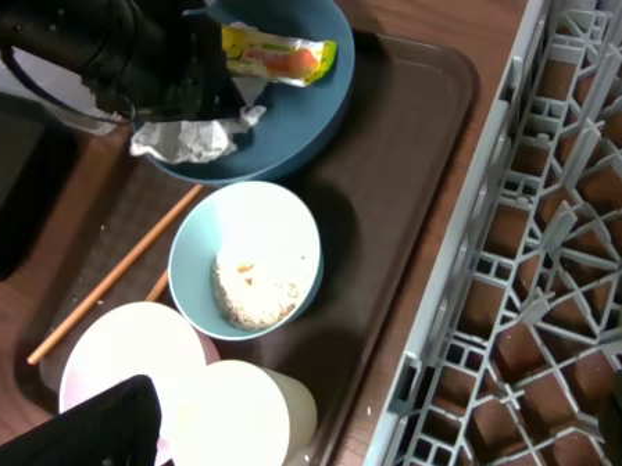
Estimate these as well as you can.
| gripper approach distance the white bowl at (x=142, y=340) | 0.20 metres |
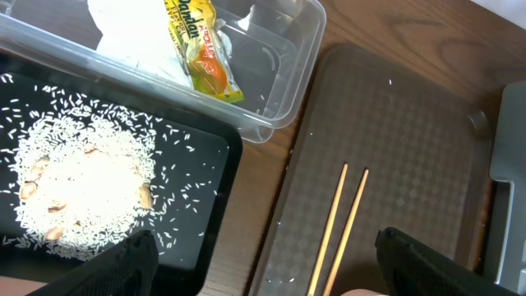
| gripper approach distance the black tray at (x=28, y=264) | 0.11 metres |
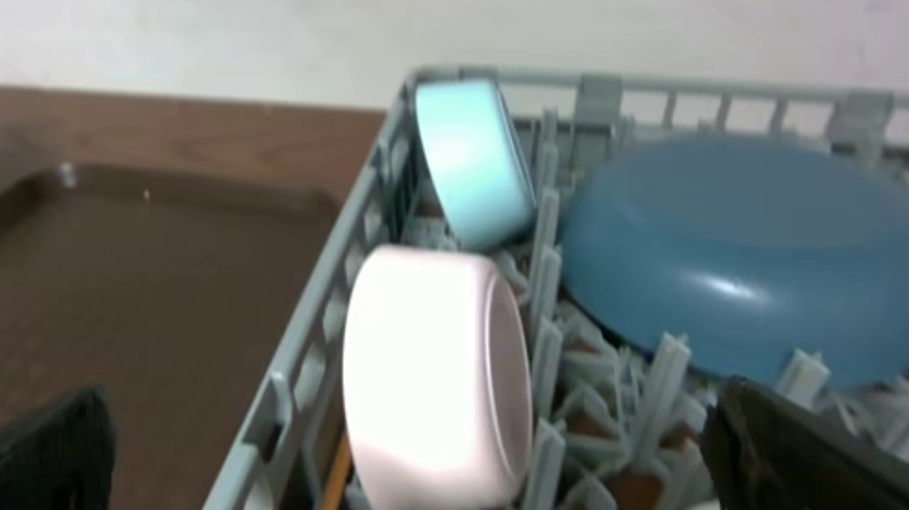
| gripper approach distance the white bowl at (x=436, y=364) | 0.10 metres |
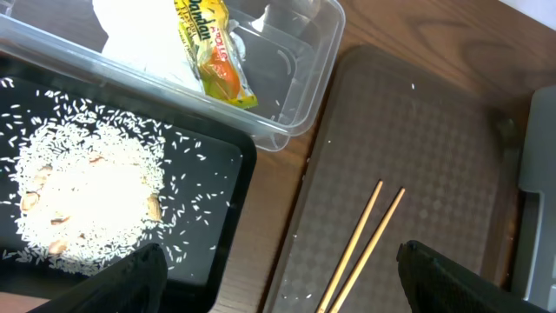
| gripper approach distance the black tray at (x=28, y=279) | 0.11 metres |
